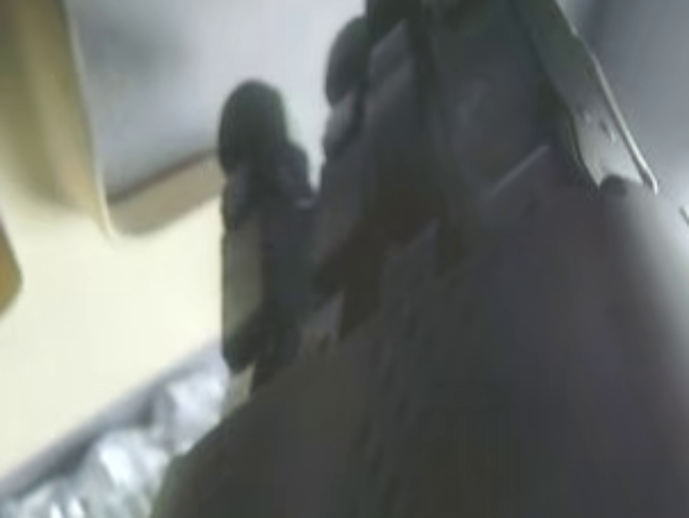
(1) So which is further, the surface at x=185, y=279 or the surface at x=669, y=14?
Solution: The surface at x=669, y=14.
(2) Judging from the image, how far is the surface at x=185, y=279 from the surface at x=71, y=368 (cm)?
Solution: About 4.9 cm.
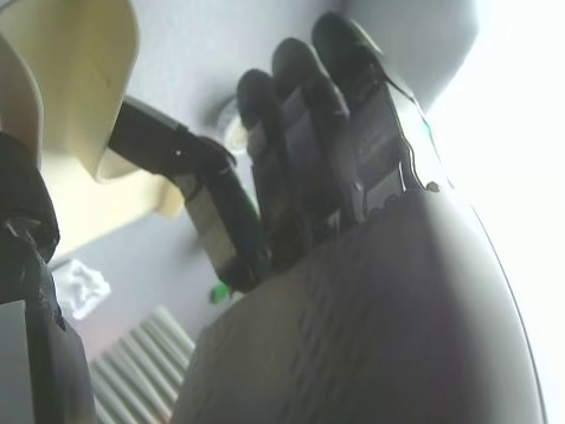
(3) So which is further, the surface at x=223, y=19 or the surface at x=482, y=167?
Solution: The surface at x=482, y=167.
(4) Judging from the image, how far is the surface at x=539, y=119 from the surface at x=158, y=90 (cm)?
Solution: About 25.7 cm.
